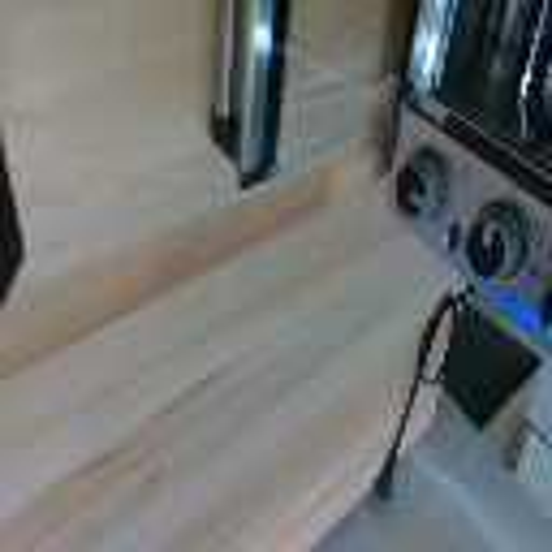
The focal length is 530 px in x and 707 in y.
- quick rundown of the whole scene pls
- A light wood surface with visible grain fills most of the view, with a black and silver upright piece at the top. On the right is a silver appliance with round knobs and a blue strip along its lower edge. A thin black cord or strap hangs near the wood's edge, above a grey surface.
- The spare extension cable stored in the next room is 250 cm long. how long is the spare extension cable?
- The spare extension cable is 250 cm long.
- Do you think the dark bar @ 247,88 or the point at 217,342 is closer to the camera?
- The dark bar @ 247,88.
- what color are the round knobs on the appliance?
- The knobs are black and grey.
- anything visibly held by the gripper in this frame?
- No, I can't see any object being held.
